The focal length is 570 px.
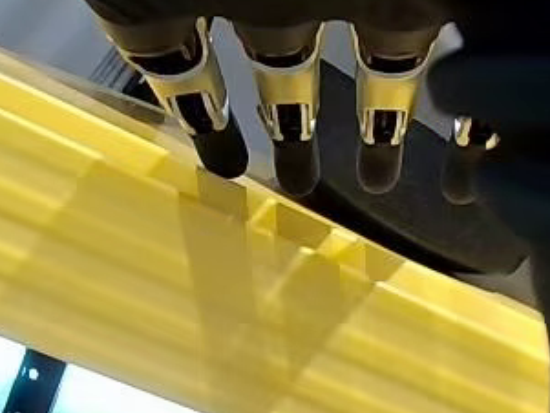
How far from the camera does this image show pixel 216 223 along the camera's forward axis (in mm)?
132

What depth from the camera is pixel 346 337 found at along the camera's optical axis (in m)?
0.130

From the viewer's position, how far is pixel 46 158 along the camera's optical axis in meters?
0.132

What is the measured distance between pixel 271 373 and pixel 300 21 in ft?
0.252

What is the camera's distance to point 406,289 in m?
0.143

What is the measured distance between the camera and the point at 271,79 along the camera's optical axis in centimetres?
16.3

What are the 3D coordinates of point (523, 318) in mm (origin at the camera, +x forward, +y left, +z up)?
(134, -61, -27)

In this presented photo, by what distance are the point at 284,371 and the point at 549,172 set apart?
0.293ft

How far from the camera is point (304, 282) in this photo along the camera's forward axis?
0.129 m

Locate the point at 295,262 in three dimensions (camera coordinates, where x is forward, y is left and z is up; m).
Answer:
(0.130, -0.005, -0.013)

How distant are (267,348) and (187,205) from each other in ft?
0.122

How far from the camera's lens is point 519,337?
0.130 metres

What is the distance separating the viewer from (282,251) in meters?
0.131

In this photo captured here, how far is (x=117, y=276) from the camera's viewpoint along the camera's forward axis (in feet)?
0.433

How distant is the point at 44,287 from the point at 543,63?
0.114m

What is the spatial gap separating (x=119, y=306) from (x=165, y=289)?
0.036 ft

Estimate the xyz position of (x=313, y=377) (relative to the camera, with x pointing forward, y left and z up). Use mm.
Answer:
(130, -9, -40)
